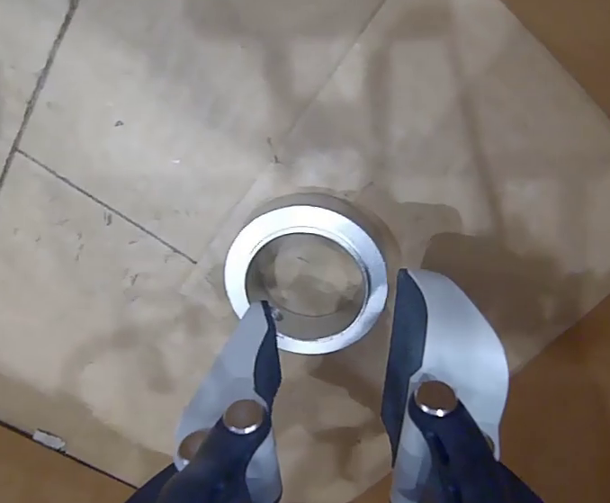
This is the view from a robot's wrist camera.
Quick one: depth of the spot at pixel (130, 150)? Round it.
That's 14 centimetres.
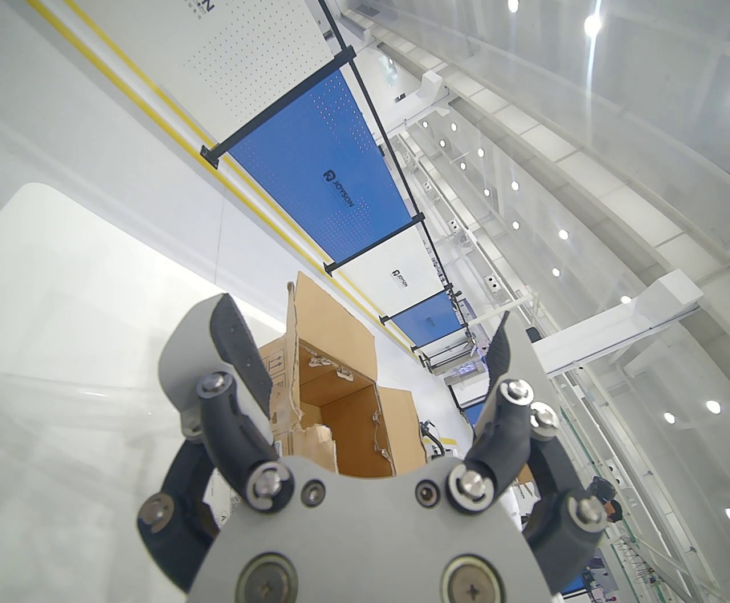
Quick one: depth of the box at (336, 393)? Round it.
That's 62 centimetres.
